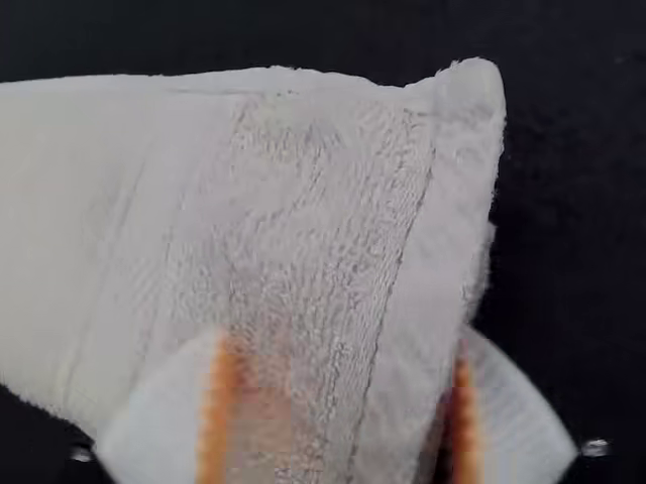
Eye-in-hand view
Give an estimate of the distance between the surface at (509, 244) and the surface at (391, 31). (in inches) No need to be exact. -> Close to 3in.
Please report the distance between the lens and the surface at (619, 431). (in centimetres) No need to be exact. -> It's about 10cm away.
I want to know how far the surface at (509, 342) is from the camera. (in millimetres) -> It's 115mm away.
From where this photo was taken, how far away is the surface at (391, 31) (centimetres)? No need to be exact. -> Somewhere near 15cm.
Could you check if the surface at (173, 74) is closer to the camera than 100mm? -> no
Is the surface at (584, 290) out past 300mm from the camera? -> no
